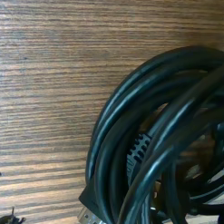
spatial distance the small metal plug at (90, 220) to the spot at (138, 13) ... 0.102 m
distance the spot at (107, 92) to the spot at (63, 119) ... 0.026 m
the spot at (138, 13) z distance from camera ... 0.139 m
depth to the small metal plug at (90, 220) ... 0.145 m
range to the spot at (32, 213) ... 0.167 m
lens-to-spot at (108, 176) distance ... 0.128 m
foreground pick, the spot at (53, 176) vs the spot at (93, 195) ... the spot at (93, 195)
